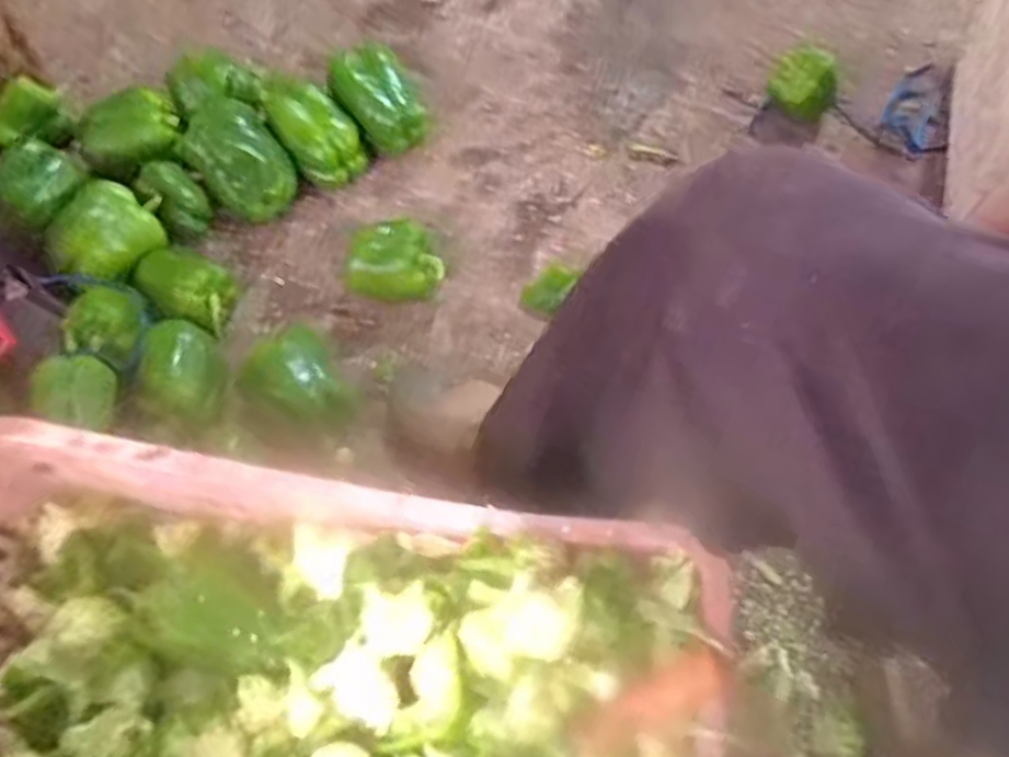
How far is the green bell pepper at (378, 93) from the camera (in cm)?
94.0
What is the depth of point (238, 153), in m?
0.86
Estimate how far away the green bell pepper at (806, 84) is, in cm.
99.3
